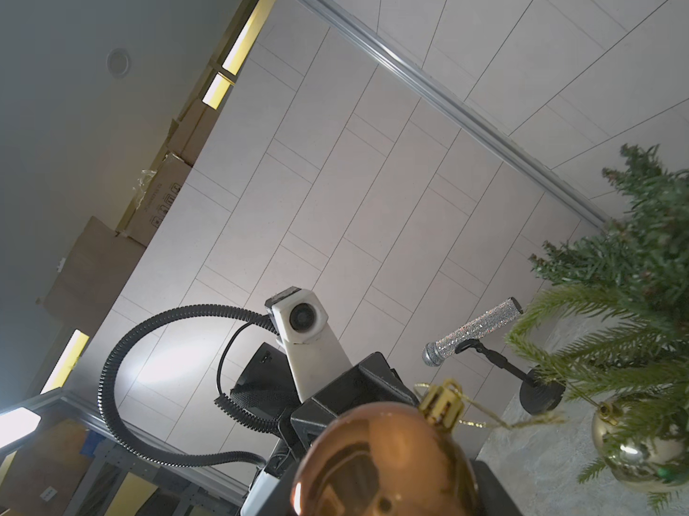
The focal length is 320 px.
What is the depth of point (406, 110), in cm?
76.3
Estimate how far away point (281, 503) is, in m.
0.075
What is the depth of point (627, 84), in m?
0.489
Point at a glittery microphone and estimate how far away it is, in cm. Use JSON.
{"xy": [443, 348], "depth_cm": 67.7}
